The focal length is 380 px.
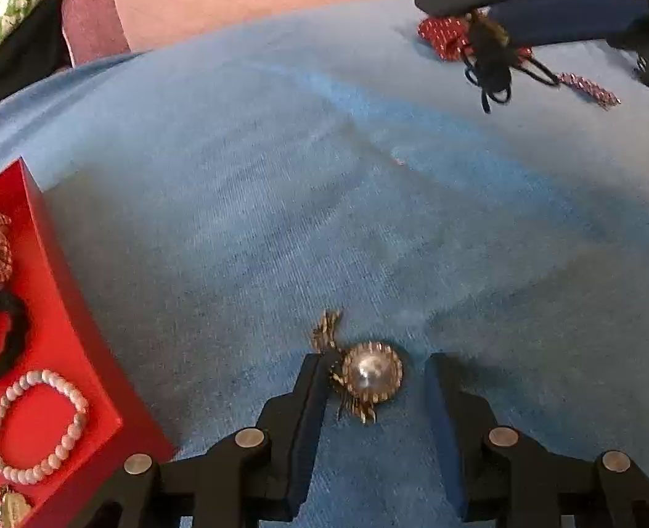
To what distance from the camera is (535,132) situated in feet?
0.669

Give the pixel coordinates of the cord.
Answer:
[494, 61]

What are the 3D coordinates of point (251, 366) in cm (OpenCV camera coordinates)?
(-2.7, 3.7, 13.2)

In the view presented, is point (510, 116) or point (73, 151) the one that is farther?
point (73, 151)

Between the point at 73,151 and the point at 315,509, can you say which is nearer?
the point at 315,509

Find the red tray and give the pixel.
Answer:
[71, 348]

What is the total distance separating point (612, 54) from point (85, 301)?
53.0 centimetres

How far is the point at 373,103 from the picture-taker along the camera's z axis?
0.234m

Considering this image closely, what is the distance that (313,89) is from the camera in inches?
10.05

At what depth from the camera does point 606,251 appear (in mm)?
141

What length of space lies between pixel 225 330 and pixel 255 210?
65mm

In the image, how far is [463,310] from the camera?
134 millimetres

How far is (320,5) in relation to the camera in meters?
0.423

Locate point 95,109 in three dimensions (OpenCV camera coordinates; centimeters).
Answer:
(-23.0, -14.8, 30.1)

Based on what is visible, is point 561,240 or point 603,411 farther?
point 561,240

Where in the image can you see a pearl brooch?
(369, 379)

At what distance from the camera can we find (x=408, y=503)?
3.73 inches

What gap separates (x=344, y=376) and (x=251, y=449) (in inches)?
2.08

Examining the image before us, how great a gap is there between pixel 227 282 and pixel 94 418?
8.2 cm

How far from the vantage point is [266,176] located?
19.8 centimetres
